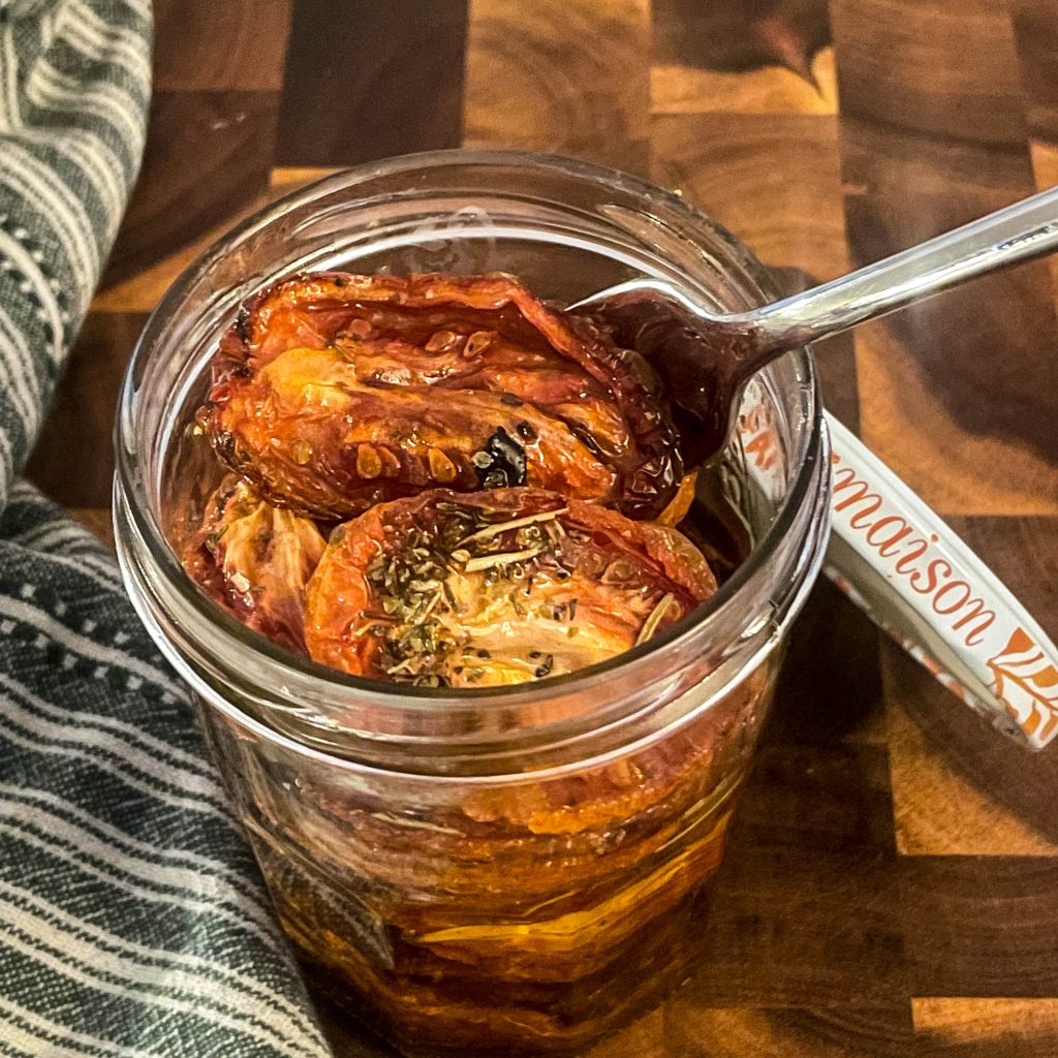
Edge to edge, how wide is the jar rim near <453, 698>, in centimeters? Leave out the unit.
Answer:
7.5
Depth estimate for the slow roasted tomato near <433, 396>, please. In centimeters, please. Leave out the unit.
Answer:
24.3
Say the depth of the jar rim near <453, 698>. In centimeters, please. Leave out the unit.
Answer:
21.4
